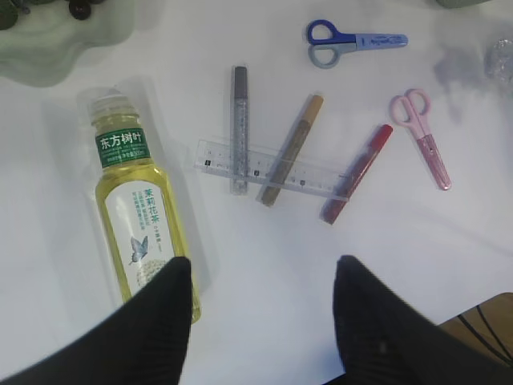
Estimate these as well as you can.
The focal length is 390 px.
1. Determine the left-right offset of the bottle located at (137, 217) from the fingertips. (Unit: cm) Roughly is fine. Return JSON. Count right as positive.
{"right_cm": -10}
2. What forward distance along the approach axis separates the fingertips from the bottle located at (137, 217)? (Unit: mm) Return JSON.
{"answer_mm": 186}
